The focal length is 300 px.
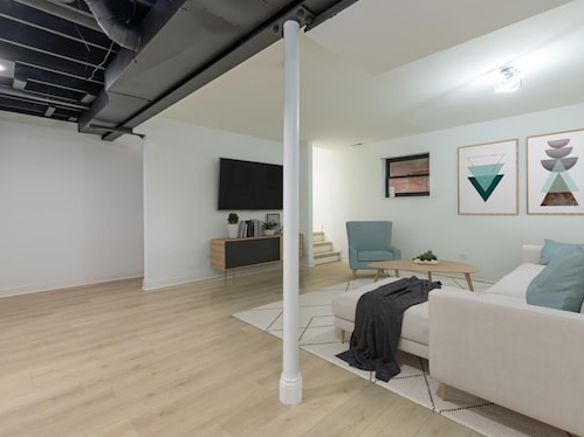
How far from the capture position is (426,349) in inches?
80.5

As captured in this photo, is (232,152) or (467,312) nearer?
(467,312)

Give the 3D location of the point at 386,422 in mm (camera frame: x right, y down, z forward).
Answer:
(519, 1110, 1675)

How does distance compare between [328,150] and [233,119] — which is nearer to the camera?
[233,119]

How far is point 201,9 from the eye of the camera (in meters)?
1.67

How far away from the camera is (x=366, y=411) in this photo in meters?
1.77

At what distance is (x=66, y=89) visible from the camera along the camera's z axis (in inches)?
134

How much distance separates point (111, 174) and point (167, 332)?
321 centimetres

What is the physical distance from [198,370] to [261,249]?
2.91 meters

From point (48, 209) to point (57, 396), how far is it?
343cm

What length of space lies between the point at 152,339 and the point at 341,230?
467 centimetres

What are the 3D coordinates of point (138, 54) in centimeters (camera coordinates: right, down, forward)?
(-112, -121, 218)

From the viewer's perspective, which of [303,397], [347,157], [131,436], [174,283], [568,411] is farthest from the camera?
[347,157]

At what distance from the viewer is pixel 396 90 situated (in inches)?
129

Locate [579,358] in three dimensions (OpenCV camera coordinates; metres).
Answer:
(1.27, 0.61, 1.33)

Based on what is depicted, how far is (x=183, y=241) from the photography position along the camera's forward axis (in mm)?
4781

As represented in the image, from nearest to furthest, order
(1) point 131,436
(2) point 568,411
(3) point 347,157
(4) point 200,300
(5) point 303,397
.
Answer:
(2) point 568,411, (1) point 131,436, (5) point 303,397, (4) point 200,300, (3) point 347,157

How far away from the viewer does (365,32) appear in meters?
1.85

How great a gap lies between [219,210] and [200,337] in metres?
2.74

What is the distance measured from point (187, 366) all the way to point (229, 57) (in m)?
2.30

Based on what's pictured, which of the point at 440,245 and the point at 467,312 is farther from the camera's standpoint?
the point at 440,245

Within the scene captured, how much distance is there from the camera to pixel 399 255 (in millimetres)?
5005

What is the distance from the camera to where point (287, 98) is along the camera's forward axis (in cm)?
186
